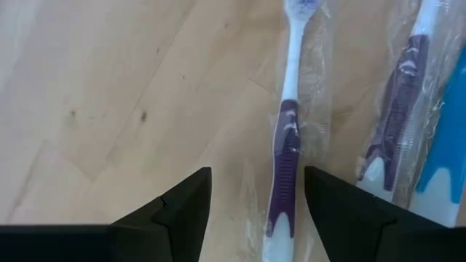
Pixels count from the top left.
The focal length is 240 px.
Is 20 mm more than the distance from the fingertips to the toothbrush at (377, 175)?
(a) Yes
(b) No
(b)
